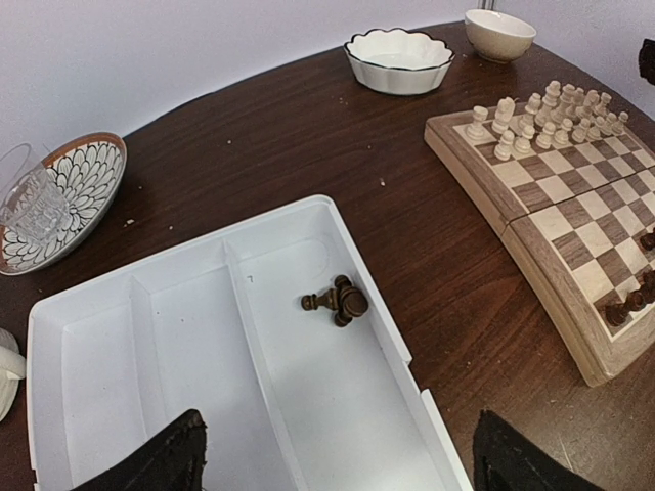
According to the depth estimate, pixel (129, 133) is 42 cm from the camera.
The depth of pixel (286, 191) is 31 cm.
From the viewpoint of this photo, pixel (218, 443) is 19 cm away.
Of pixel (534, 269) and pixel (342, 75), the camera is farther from pixel (342, 75).
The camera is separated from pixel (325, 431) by 19 cm.
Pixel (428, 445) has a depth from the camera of 18 cm.
